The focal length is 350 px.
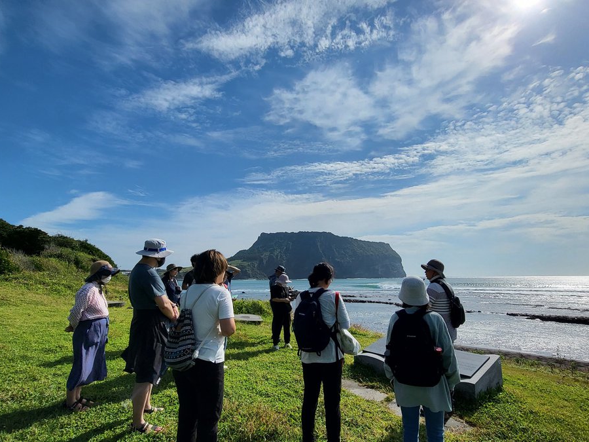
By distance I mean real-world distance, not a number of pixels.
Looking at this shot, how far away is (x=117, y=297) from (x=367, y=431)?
1941cm

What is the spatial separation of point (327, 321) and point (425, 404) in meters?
1.07

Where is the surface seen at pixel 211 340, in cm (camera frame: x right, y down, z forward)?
(-65, 95, 279)

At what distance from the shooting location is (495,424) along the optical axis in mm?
4546

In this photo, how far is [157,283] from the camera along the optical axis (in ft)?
11.6

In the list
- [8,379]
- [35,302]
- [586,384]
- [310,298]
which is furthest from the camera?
[35,302]

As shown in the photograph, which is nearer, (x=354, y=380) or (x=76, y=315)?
(x=76, y=315)

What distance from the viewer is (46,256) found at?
23.0 meters

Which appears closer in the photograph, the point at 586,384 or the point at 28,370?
the point at 28,370

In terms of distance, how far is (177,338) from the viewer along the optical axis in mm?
2742

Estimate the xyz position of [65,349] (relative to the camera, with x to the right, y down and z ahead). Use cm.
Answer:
(-460, 260, 718)

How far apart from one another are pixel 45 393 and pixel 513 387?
738cm

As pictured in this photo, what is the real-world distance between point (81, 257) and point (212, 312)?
84.4 feet

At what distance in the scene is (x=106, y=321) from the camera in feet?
14.7

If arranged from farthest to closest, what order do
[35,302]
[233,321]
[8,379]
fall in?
[35,302] → [8,379] → [233,321]

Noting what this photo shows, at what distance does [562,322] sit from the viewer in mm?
24280

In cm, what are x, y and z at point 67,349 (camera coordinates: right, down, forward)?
(-458, 259, 720)

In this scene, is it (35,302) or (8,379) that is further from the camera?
(35,302)

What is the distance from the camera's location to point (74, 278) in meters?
20.2

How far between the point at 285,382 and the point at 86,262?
2315 cm

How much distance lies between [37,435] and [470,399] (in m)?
5.41

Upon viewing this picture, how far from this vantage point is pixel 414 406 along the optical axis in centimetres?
310

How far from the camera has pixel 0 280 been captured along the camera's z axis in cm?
1636
